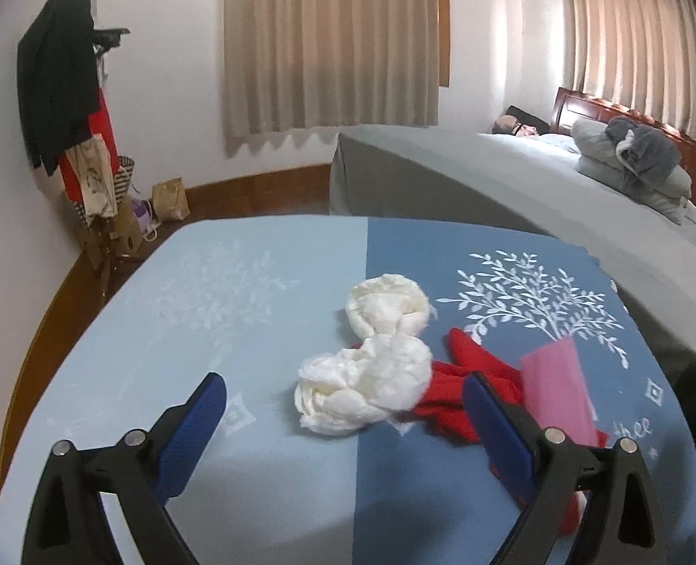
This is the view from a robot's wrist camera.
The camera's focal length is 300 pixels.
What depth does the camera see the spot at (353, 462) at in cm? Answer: 14.4
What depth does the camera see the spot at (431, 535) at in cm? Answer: 10.6
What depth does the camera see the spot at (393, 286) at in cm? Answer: 20.3
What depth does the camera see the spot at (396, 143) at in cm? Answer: 113.9
